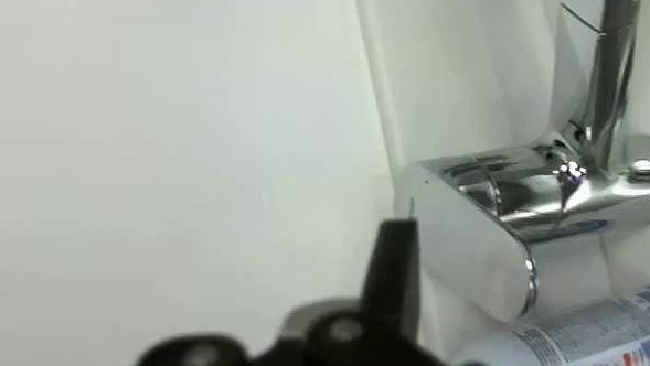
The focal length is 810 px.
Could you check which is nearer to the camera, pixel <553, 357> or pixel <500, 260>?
pixel <500, 260>

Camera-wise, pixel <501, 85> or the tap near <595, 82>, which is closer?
tap near <595, 82>

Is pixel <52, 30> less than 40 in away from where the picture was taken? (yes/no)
Yes.

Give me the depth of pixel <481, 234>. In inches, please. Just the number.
14.4

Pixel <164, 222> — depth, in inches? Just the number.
16.9

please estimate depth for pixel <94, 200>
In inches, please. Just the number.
16.4

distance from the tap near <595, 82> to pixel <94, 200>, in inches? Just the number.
10.0

